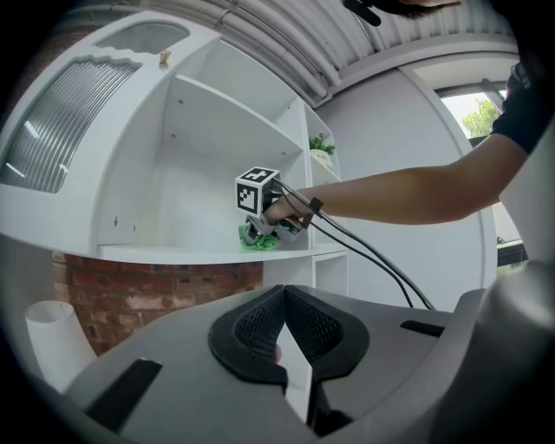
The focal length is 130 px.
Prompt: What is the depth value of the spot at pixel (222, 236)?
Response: The depth is 41 cm.

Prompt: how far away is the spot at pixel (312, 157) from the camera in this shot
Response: I'd say 41 cm.

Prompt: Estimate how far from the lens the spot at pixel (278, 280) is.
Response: It's 42 cm away.

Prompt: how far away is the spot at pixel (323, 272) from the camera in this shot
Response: Around 58 cm.

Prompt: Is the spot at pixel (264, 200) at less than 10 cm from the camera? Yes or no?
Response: no

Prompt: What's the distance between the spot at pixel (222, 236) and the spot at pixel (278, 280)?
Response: Roughly 24 cm.

